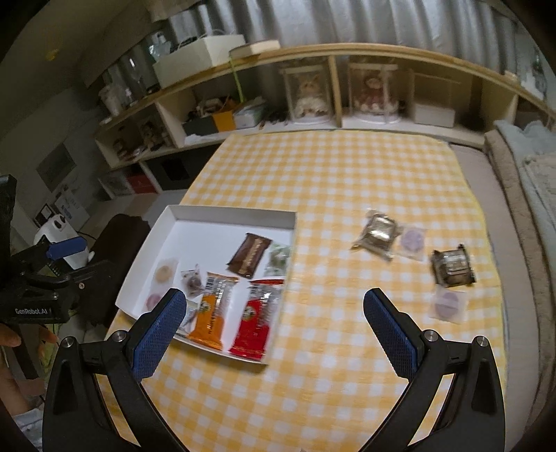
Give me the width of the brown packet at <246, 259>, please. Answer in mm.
48 millimetres wide.
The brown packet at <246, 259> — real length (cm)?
It's about 8.5 centimetres long.
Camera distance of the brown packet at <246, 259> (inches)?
15.3 inches, roughly.
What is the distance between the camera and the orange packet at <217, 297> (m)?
I'd say 0.332 metres.
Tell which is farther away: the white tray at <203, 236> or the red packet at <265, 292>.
The white tray.
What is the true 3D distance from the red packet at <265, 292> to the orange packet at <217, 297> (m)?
The distance is about 0.082 metres.
